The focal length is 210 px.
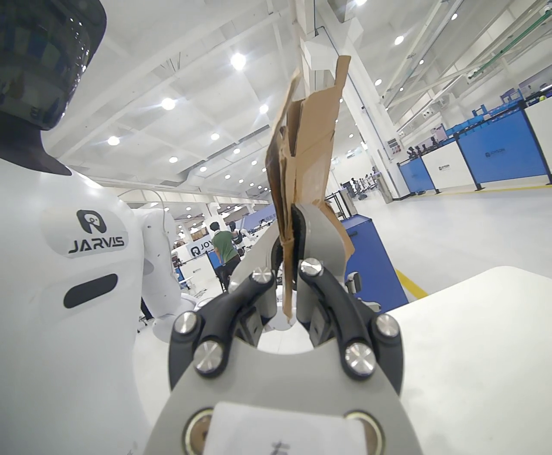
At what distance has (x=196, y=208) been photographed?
267.78 inches

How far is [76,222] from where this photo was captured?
0.211 metres

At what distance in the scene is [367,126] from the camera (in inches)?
193.70

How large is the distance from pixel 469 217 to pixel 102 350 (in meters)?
4.076

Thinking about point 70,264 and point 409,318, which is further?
point 409,318

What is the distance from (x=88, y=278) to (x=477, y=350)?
0.720 metres

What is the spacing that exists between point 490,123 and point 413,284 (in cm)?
325.3

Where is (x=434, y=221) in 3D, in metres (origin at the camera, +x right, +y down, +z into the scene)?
(2.592, 0.079, 3.522)

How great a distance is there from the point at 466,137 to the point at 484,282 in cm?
463.5

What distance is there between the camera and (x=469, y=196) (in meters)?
3.968

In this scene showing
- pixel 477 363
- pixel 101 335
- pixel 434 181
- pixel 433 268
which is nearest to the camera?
pixel 101 335

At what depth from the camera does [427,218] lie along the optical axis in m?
3.851

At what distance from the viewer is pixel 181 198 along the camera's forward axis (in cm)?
666.9

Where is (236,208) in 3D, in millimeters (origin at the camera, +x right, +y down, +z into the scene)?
(-1493, -291, 6680)

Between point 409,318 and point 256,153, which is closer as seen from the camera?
point 409,318

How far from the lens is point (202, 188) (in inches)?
277.68

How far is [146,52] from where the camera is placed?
3142mm
